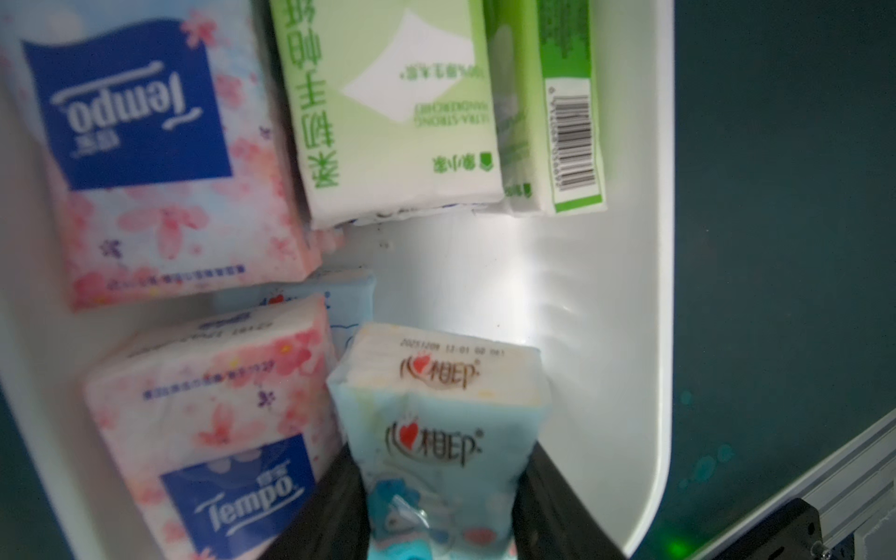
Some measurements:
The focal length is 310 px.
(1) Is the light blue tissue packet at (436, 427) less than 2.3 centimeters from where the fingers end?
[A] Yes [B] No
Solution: [B]
